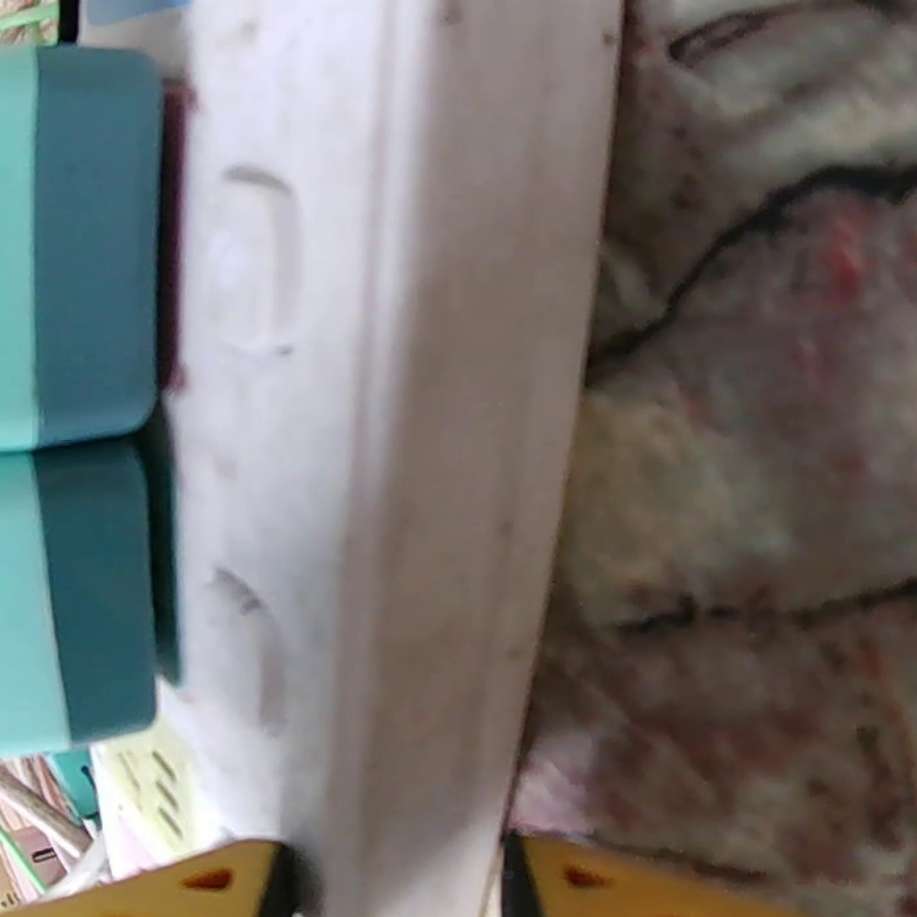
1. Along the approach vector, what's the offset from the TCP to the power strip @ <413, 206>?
About 0.007 metres
